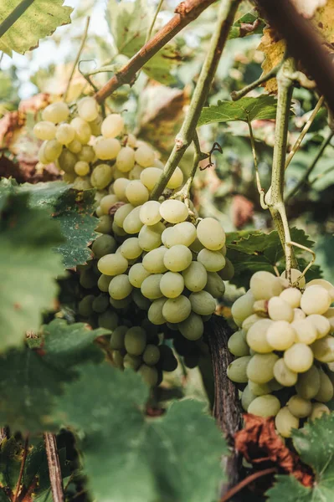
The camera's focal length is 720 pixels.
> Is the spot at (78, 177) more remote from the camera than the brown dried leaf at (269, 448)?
yes
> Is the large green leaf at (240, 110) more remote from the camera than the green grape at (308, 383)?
yes
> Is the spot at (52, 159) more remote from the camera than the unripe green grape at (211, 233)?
yes
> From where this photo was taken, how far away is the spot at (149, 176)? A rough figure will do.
approx. 59 centimetres
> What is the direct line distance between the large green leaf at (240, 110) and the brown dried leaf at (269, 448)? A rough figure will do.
approx. 29 centimetres
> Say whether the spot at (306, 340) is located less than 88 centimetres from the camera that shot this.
yes
